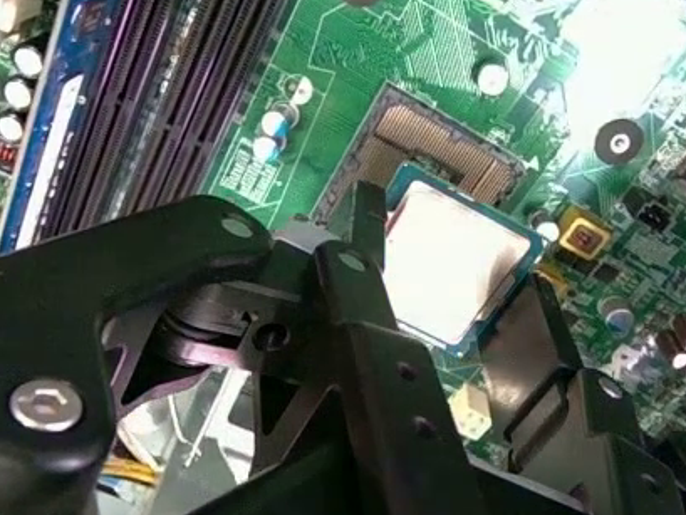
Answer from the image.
<question>Measure the straight-line distance from the socket at <438, 141> to the cpu at <455, 257>. [millimeters]</question>
<answer>37</answer>
<question>Please tell me whether the cpu at <455, 257> or pixel <349, 509> is farther from the camera.</question>
<answer>cpu at <455, 257></answer>
<question>Say the depth of the socket at <438, 141>. [millimeters]</question>
<answer>169</answer>
<question>Under 310 millimeters from the camera, pixel <7, 234>? (Y/N)</question>
<answer>Y</answer>
<question>Pixel <517, 237> is how far from the camera (millimeters)?</question>
<answer>145</answer>
<question>What depth would a depth sensor at the camera report for pixel <388, 468> (millimeters)?</question>
<answer>70</answer>
<question>What depth would a depth sensor at the camera report for pixel <225, 274> (millimeters)?</question>
<answer>103</answer>
